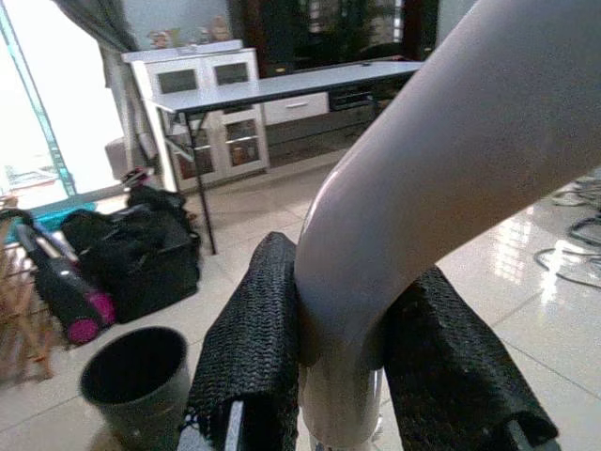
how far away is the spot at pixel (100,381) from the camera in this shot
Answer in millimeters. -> ~915 mm.
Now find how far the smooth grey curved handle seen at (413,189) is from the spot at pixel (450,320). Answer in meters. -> ~0.023 m.
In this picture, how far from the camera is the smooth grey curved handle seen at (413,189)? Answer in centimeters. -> ~5.6 cm.
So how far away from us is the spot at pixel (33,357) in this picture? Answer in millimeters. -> ~1111 mm.
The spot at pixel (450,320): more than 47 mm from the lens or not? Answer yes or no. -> Yes.
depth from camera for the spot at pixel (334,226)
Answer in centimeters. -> ~6.3 cm.
